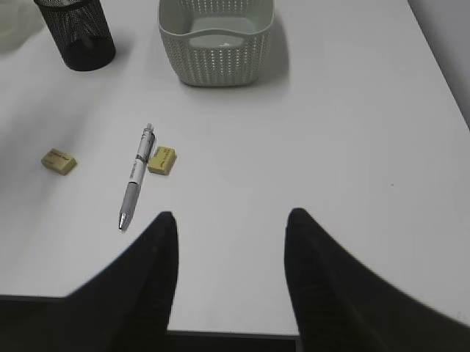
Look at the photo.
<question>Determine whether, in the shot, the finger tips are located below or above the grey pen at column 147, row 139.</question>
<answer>In the shot, the finger tips are below the grey pen at column 147, row 139.</answer>
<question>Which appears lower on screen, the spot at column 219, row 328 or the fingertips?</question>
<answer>In the image, the spot at column 219, row 328 appears lower than the fingertips.</answer>
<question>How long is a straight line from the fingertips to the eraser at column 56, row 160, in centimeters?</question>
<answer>I estimate 35.3 centimeters.</answer>
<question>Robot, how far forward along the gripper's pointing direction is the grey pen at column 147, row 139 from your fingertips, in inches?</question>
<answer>About 12.0 inches along the axis.</answer>
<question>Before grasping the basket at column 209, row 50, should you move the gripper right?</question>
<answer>nope</answer>
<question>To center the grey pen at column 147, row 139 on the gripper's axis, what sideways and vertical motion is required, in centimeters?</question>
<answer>You'd move 9.6 centimeters to the left and 7.9 centimeters down.</answer>
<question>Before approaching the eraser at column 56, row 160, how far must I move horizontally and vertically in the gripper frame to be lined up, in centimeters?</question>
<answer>The alignment correction needed for the eraser at column 56, row 160 in the gripper frame is 19.4 centimeters to the left and 9.4 centimeters down.</answer>
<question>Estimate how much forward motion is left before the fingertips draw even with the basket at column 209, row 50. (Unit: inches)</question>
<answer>The basket at column 209, row 50 is 13.9 inches ahead.</answer>
